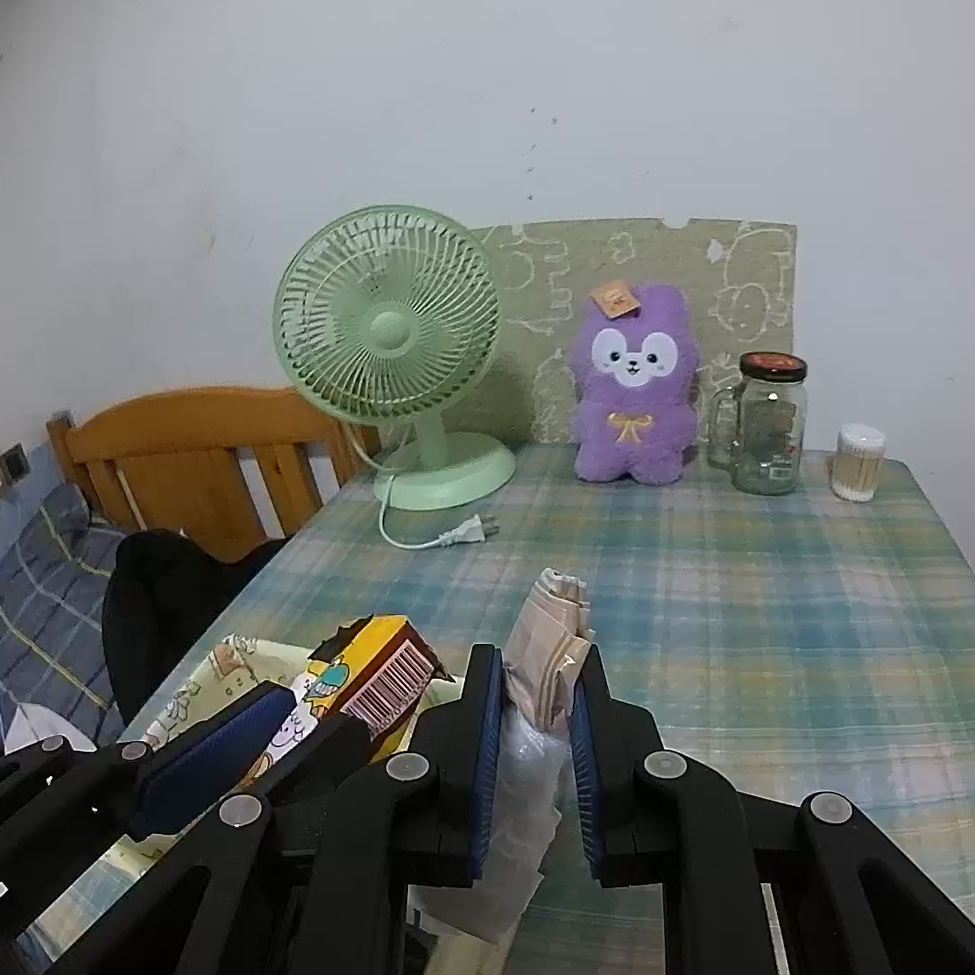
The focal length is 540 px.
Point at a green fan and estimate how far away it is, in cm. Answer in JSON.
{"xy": [387, 305], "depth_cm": 43.5}
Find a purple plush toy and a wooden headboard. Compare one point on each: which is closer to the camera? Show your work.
Purple plush toy: pixel (631, 364), depth ~ 54.1 cm
Wooden headboard: pixel (158, 459), depth ~ 87.4 cm
Depths: 54.1 < 87.4
Answer: purple plush toy
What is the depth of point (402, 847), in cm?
6.4
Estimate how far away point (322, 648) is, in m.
0.141
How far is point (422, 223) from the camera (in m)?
0.413
